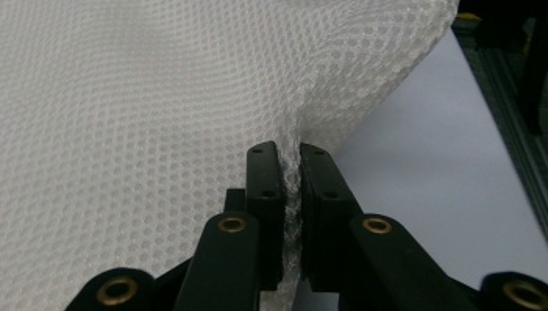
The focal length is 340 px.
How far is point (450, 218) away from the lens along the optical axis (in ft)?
0.421

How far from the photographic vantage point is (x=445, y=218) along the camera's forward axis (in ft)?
0.421

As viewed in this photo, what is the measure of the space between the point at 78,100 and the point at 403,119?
14.0 centimetres

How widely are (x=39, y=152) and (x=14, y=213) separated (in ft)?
0.083

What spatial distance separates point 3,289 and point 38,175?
4.1cm

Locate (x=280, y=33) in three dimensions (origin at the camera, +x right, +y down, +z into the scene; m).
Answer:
(0.002, -0.052, 0.146)

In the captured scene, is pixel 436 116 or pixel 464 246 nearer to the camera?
pixel 464 246

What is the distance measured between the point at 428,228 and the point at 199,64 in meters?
0.111

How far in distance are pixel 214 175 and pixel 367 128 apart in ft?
0.242

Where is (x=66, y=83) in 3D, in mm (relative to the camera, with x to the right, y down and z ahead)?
(-92, -32, 145)

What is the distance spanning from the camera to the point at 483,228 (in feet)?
0.418

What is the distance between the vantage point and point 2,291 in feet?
0.343

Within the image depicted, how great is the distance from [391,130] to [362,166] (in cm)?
2.4

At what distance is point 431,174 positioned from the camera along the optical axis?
137 millimetres

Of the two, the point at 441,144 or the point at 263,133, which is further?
the point at 441,144

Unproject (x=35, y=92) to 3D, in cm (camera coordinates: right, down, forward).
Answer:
(-10.6, -2.8, 14.4)

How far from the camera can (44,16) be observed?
0.162 meters

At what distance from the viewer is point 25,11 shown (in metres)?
0.164

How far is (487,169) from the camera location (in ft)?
0.458

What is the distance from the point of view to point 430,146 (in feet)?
0.470

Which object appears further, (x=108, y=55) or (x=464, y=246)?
(x=108, y=55)
